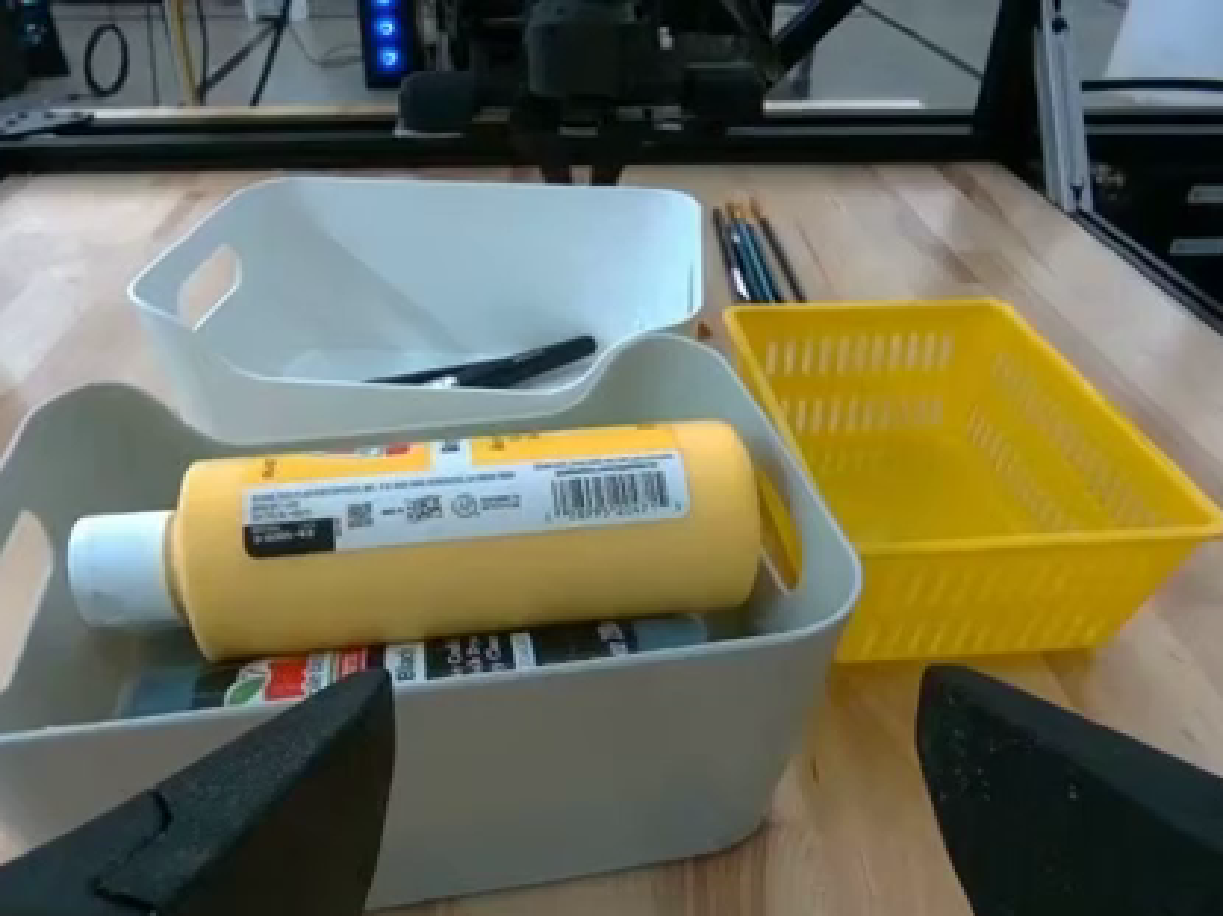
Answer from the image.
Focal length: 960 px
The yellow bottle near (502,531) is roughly 46 mm across.
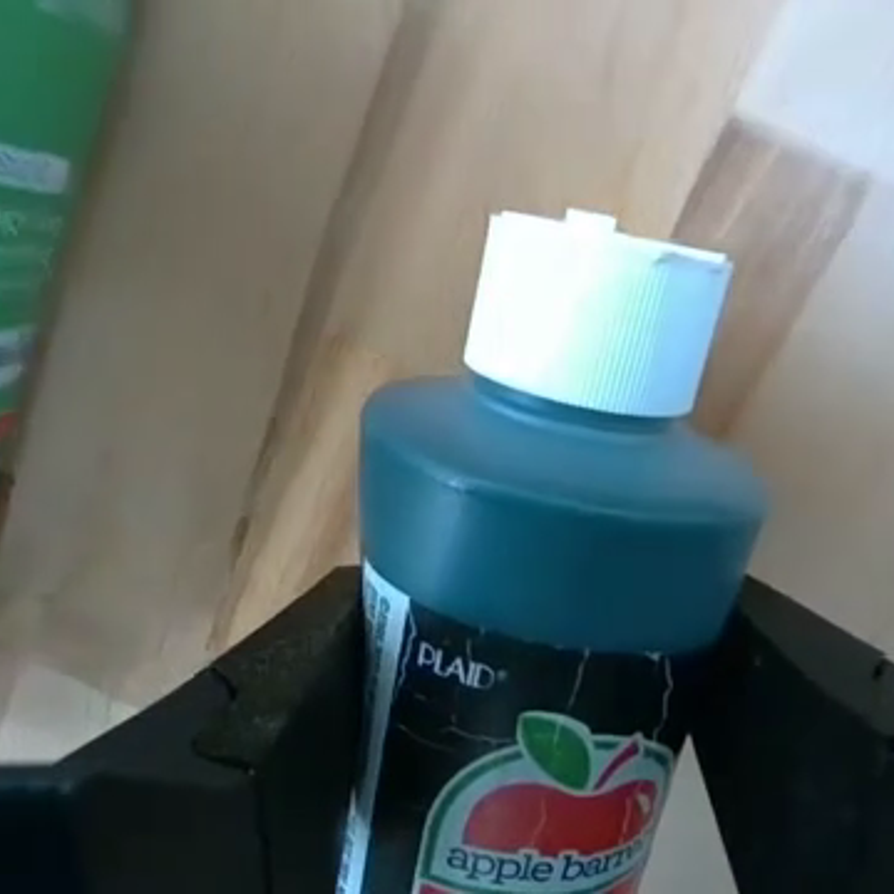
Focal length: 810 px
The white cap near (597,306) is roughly 26 mm across.
